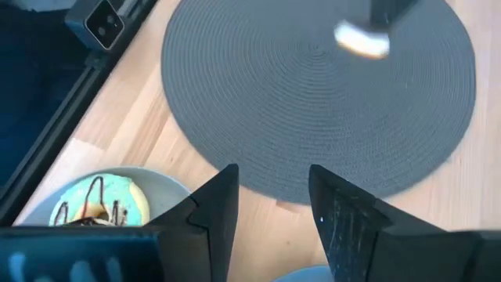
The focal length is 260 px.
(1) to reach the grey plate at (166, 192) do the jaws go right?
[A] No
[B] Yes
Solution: [A] No
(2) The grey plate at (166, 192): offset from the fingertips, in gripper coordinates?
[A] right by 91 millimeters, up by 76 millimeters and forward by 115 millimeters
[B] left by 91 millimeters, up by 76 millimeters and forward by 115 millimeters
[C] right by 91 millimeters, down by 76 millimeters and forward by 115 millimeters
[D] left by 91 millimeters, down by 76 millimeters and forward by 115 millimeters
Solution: [D] left by 91 millimeters, down by 76 millimeters and forward by 115 millimeters
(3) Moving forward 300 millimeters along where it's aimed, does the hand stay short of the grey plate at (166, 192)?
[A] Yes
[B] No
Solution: [B] No
